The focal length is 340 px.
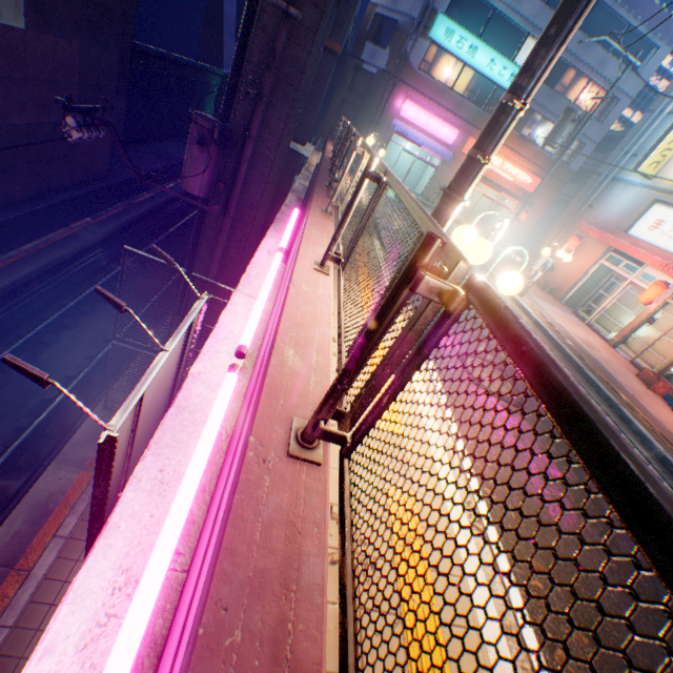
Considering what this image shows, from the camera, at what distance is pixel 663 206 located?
1395 cm

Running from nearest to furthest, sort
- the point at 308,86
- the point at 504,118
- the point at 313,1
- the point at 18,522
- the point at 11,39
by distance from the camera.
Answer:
1. the point at 504,118
2. the point at 18,522
3. the point at 313,1
4. the point at 308,86
5. the point at 11,39

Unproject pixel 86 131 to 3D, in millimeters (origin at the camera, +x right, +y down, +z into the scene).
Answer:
(-5459, -4471, 7355)

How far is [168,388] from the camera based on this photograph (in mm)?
4945

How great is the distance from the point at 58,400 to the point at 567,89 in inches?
1328

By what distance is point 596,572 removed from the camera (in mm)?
599

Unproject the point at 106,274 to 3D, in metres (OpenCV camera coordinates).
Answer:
(-10.11, -2.71, 14.81)

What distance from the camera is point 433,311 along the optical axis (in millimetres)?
1530

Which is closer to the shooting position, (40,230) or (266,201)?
(266,201)

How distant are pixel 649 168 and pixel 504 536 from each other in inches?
718

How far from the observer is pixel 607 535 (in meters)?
0.60

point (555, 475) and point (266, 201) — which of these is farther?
point (266, 201)

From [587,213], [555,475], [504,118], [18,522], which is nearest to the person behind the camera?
[504,118]

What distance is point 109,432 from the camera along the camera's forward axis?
112 inches

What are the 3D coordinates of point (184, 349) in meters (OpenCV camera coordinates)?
(-2.16, 0.19, 4.77)

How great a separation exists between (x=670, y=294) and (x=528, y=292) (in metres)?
4.61

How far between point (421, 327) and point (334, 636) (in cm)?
207

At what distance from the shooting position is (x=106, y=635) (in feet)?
5.10

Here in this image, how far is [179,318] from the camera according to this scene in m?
12.9

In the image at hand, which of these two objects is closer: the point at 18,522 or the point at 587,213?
the point at 18,522

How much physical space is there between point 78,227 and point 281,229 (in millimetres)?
12916

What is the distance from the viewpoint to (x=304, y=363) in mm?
2475

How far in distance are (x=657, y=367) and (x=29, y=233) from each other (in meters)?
25.1
